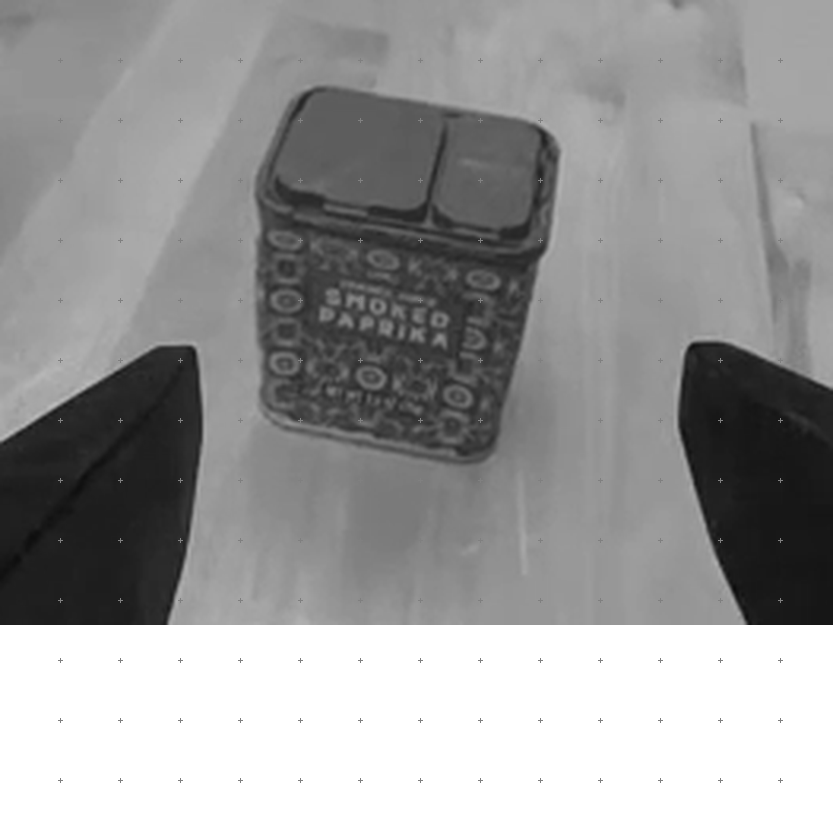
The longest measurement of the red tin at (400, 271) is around 9 centimetres.
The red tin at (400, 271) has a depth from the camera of 23 centimetres.
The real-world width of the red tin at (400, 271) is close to 6 centimetres.
